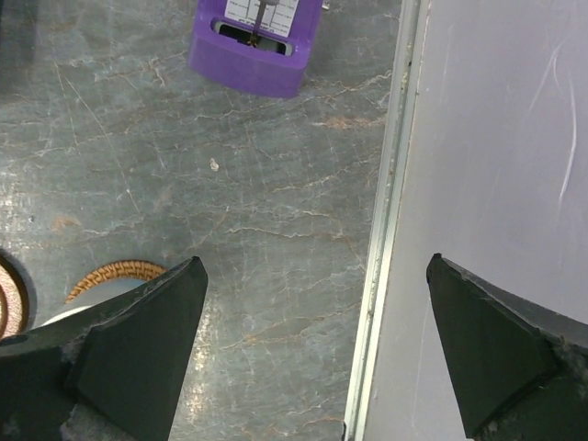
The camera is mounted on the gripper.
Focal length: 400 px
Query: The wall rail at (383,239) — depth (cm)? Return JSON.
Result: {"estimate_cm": 37.6}
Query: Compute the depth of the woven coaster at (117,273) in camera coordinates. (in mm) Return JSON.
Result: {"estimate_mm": 329}
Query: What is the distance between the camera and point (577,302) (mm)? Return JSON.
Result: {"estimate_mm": 200}
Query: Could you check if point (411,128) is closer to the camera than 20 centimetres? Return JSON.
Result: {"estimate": false}
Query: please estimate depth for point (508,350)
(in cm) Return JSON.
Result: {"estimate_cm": 8.4}
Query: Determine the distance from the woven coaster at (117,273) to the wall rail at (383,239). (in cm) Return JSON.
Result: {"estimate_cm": 23.4}
